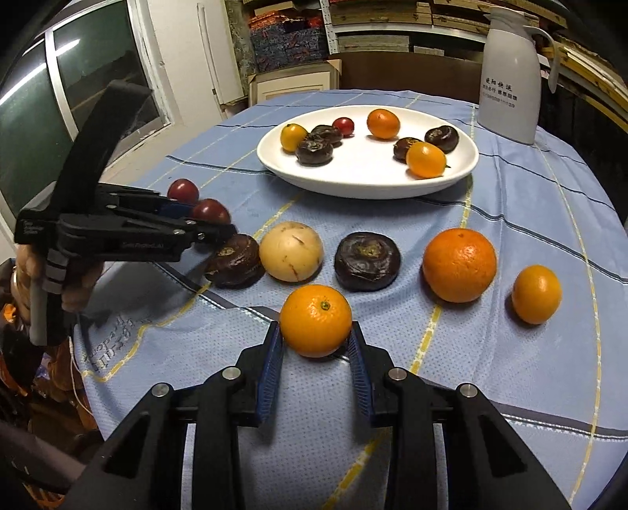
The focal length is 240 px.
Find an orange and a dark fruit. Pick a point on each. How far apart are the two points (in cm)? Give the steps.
Orange: pixel (314, 317), depth ≈ 10.2 cm
Dark fruit: pixel (367, 259), depth ≈ 14.1 cm
Difference in the image plane ≈ 4.0 cm
Depth difference = 14.1 - 10.2 = 3.9 cm
Distance = sqrt(difference in the image plane^2 + depth difference^2) = sqrt(4.0^2 + 3.9^2) = 5.6 cm
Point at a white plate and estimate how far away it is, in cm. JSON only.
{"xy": [363, 169], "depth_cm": 23.7}
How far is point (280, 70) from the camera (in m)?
1.100
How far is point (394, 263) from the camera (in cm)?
14.0
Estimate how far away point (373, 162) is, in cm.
24.4
